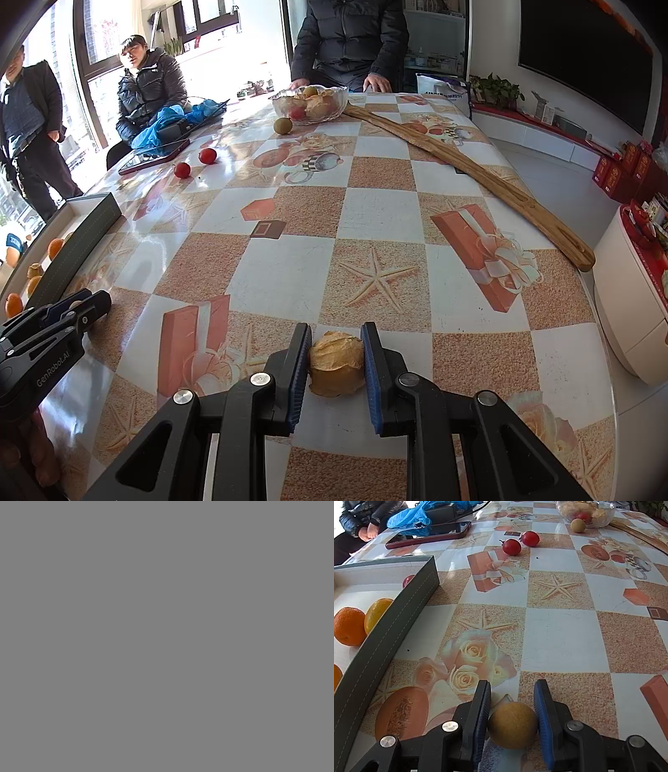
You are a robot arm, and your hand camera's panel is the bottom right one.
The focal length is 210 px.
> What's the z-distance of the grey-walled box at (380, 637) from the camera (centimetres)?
Its depth is about 13.3 centimetres.
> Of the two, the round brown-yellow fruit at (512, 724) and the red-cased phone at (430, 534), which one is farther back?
The red-cased phone, it's more distant.
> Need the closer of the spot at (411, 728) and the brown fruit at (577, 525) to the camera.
The spot at (411, 728), it seems.
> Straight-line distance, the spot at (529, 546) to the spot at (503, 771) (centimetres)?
Looks like 26.5 centimetres.
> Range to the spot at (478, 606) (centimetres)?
Close to 18.5 centimetres.
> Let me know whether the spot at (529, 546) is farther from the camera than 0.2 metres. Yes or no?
Yes
